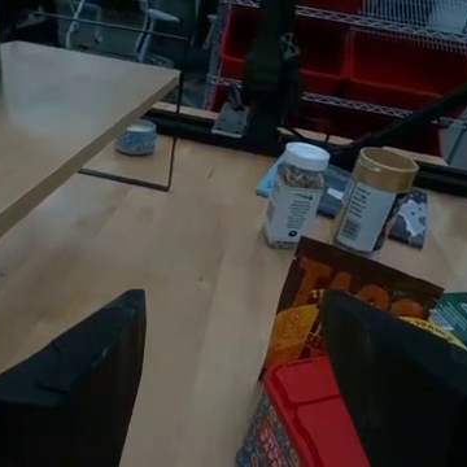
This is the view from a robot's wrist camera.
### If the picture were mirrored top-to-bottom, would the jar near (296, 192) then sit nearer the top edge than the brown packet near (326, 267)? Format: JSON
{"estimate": "no"}

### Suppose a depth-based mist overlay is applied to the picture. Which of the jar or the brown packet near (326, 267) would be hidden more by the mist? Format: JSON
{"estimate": "the jar"}

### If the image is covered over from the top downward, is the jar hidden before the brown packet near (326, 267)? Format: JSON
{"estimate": "yes"}

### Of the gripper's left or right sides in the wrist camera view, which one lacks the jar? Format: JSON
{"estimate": "left"}

